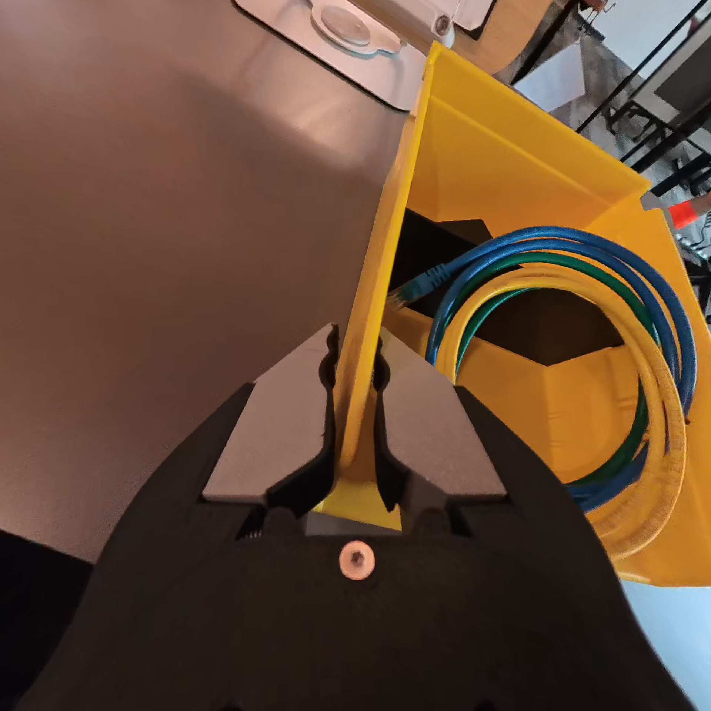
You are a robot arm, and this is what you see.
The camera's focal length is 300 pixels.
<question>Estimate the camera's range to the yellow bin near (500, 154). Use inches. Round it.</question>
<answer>The yellow bin near (500, 154) sits about 10in away.</answer>
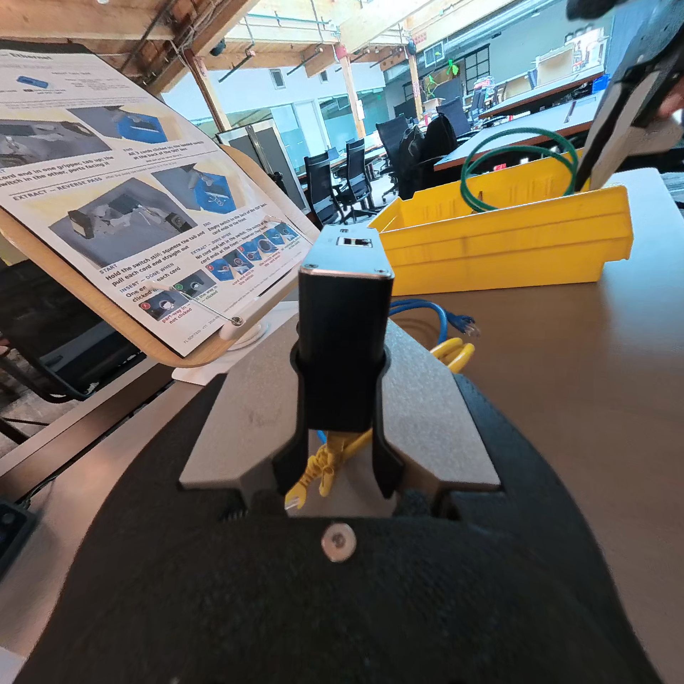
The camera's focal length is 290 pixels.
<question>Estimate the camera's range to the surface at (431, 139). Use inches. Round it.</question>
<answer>The surface at (431, 139) sits about 75in away.</answer>
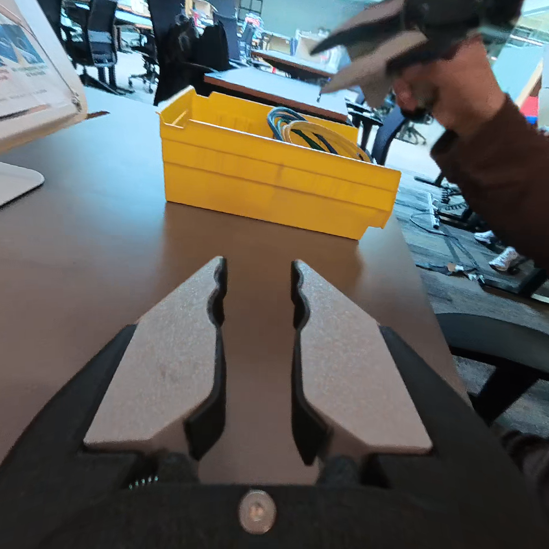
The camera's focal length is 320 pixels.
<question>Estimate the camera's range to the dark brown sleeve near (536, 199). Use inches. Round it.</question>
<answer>The dark brown sleeve near (536, 199) sits about 16in away.</answer>
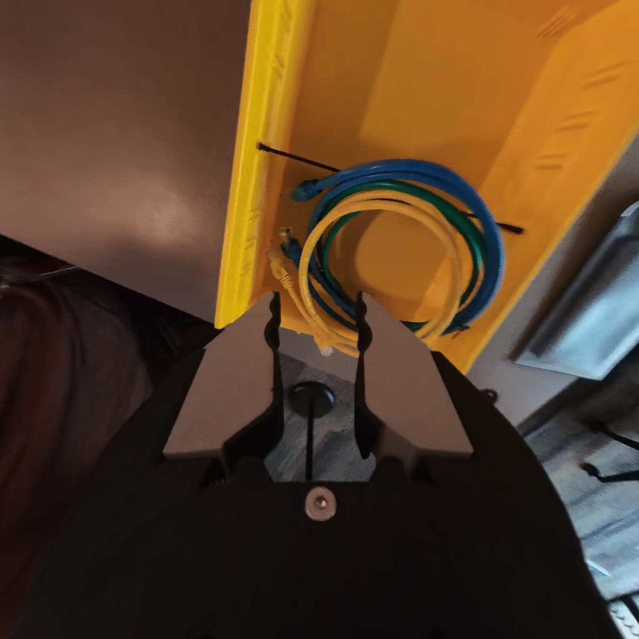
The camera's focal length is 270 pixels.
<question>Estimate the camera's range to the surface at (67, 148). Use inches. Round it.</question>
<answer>The surface at (67, 148) sits about 10in away.</answer>
